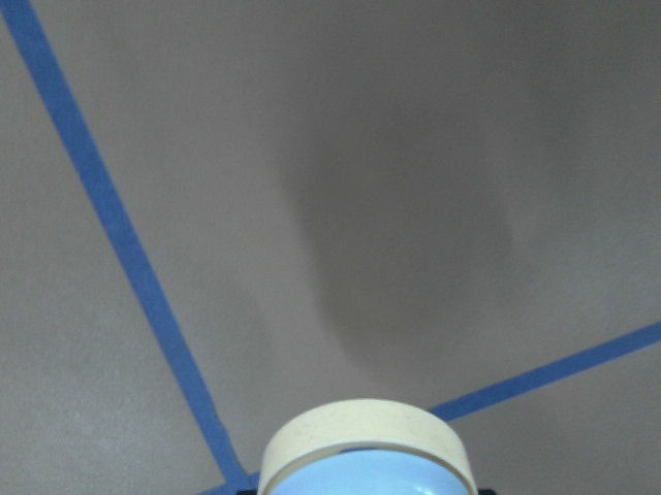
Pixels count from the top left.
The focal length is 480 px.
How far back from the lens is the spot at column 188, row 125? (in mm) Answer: 173
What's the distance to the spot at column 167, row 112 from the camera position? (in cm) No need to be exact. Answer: 17
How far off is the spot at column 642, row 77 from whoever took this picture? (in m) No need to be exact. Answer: 0.18
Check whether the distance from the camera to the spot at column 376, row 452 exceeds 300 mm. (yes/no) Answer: No
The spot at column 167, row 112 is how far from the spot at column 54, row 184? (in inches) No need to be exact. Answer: 2
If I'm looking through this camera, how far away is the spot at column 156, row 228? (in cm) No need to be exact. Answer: 18
